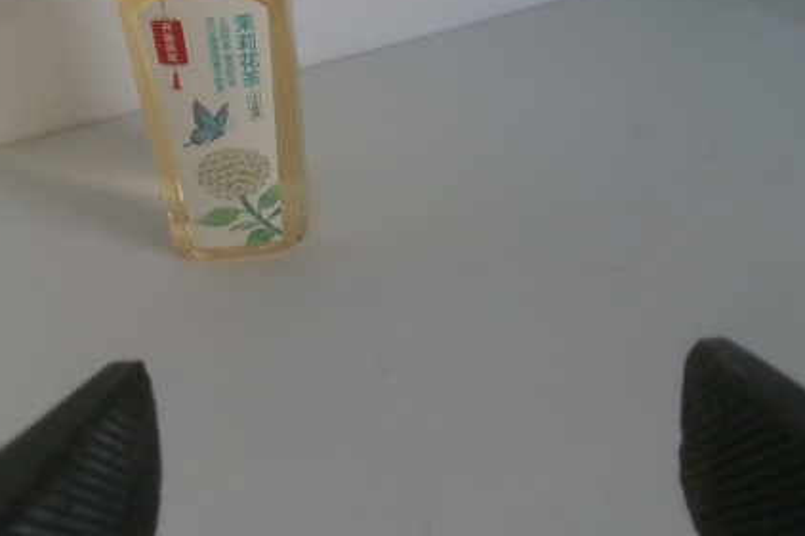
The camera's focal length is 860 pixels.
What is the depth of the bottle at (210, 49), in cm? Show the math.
Actual span ≈ 5.8 cm
Edges: (132, 59), (293, 39)
Apparent span = √((293 - 132)² + (59 - 39)²) = 162 px
Depth = focal length × actual span / apparent span = 860 × 5.8 / 162 = 30.8 cm
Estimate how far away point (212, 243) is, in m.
0.366
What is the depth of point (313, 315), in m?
0.351
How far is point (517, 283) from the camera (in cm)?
36.4
